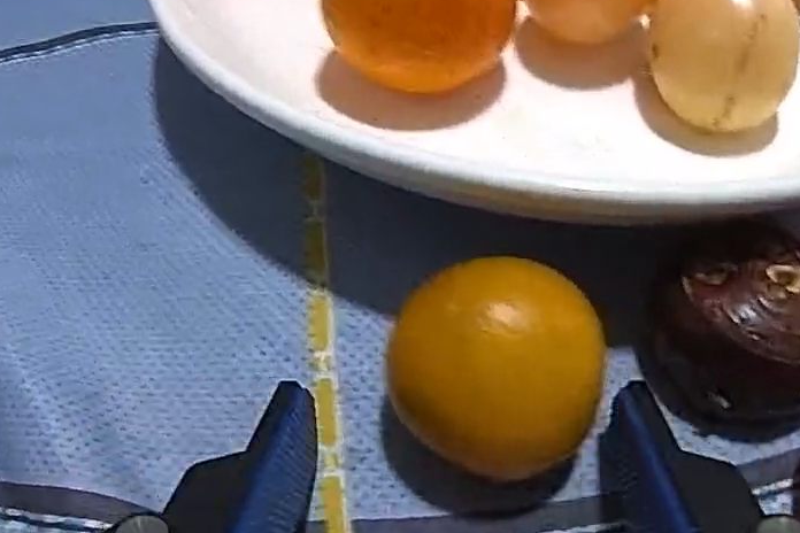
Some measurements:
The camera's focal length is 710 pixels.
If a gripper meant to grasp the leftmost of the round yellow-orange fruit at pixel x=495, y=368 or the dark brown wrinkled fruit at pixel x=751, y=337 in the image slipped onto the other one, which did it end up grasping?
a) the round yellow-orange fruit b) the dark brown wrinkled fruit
b
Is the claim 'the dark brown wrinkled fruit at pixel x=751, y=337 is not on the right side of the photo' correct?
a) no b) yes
a
